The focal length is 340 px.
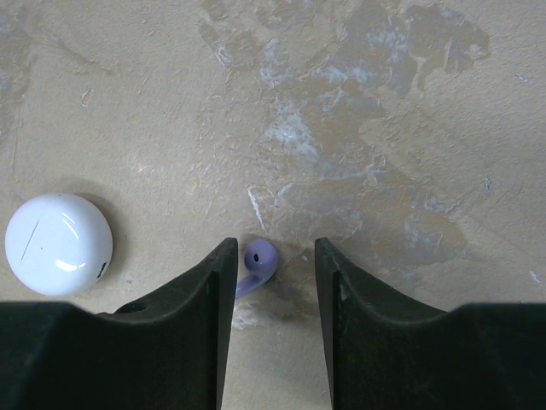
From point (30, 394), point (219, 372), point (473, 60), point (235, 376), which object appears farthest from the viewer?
point (235, 376)

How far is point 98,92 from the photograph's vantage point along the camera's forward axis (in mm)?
165

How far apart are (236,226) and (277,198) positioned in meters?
0.024

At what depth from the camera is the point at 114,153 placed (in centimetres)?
16.5

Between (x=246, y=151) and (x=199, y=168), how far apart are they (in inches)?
0.97

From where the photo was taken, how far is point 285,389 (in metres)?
0.160

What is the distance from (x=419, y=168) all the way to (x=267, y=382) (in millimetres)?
122

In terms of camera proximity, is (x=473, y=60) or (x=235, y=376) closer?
(x=473, y=60)

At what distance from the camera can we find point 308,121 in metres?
0.151

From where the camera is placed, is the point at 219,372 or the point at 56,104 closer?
the point at 219,372

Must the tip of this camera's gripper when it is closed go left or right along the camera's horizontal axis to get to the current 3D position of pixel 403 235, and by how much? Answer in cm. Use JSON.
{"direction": "right", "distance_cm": 5.7}

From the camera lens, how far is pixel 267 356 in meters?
0.160

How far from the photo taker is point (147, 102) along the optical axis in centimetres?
16.1

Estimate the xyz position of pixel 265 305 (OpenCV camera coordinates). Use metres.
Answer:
(-0.006, 0.045, 0.159)

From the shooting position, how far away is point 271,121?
0.504ft

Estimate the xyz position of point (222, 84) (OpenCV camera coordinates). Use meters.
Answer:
(-0.026, -0.058, 0.156)

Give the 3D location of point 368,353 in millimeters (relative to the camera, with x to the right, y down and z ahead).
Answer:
(16, 26, 60)

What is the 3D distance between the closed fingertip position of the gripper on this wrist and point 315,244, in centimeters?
1.8

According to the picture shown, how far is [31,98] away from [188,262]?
4.64 inches

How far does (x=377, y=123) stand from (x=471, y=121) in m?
0.039

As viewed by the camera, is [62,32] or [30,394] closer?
[30,394]

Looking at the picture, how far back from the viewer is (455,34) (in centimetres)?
14.1

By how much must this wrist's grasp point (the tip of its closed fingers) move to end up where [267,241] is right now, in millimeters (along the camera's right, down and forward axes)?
(-4, -1, 6)

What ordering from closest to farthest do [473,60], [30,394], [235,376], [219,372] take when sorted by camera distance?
[30,394], [219,372], [473,60], [235,376]

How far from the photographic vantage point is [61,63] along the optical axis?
0.167 m

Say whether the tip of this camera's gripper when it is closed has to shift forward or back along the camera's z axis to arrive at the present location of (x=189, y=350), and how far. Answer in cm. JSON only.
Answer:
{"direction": "back", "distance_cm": 8.1}

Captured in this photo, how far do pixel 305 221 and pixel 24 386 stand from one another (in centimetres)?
12.9
